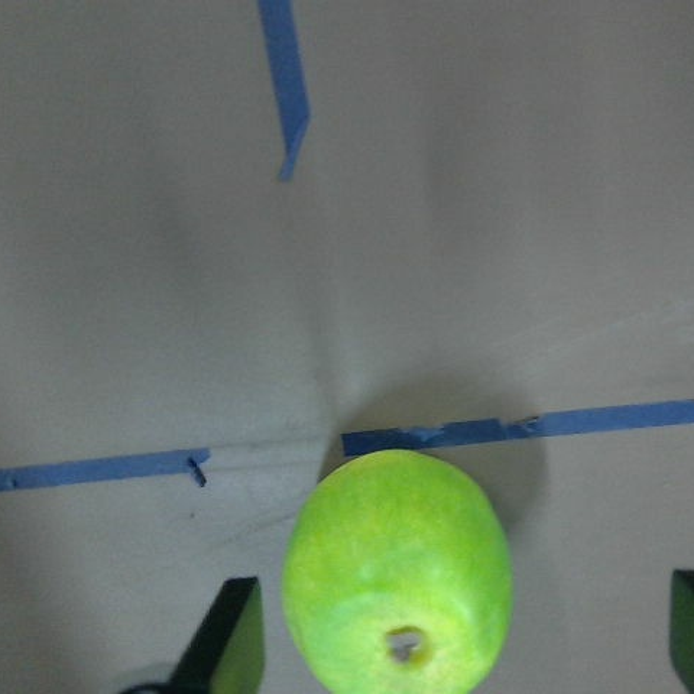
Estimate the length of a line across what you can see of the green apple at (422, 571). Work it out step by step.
Real size ~ 7.3 cm
Edges: (284, 571), (511, 571)
Apparent size = 511 - 284 = 227 px
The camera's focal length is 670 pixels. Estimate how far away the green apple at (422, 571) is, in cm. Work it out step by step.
Distance = focal length * real size / apparent size = 670 * 7.3 / 227 = 21.5 cm
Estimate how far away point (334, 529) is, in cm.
20.9
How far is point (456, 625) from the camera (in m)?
0.201
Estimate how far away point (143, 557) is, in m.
0.274
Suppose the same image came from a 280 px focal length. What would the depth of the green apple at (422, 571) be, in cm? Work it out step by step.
Distance = focal length * real size / apparent size = 280 * 7.3 / 227 = 9.0 cm
